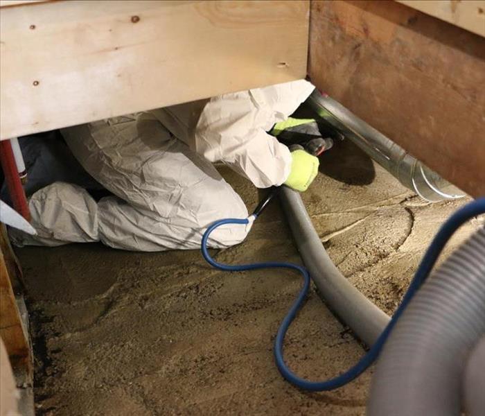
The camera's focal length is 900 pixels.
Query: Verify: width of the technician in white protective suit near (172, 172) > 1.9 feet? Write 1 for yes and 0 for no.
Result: 0
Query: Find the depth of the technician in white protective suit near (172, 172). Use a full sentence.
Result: Judging by eye, the technician in white protective suit near (172, 172) is 8 feet from the camera.
